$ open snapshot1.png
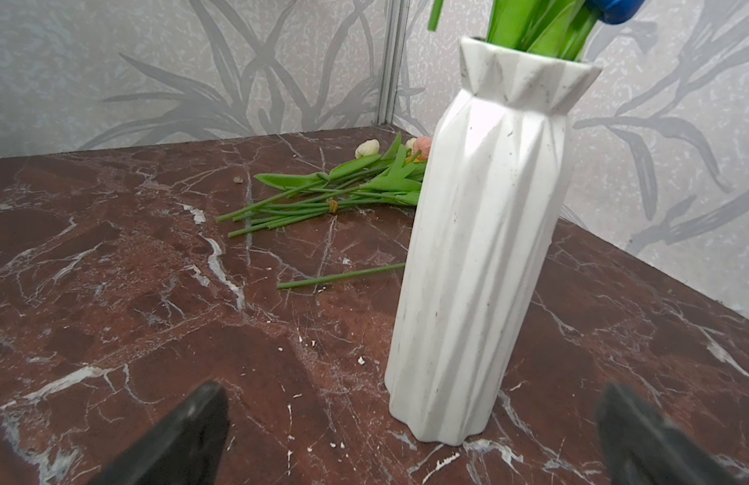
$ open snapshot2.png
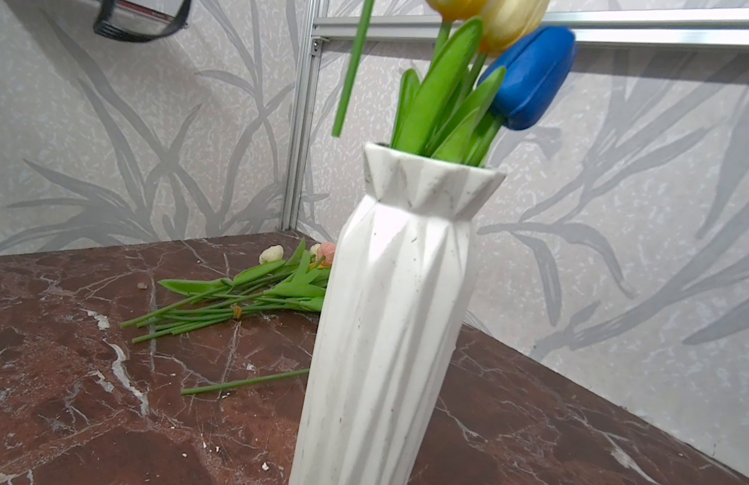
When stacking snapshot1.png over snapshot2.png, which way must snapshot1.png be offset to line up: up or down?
Down
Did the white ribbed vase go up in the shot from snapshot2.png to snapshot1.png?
Yes
